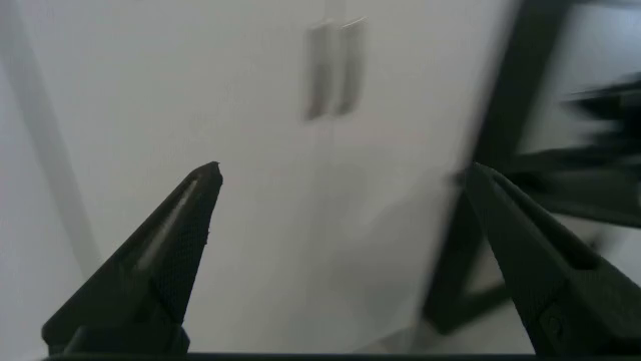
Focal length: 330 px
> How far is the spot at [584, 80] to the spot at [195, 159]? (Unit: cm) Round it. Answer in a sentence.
The direct distance between the spot at [584, 80] and the spot at [195, 159] works out to 66 centimetres.
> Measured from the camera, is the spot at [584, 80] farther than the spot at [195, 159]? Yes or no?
Yes.
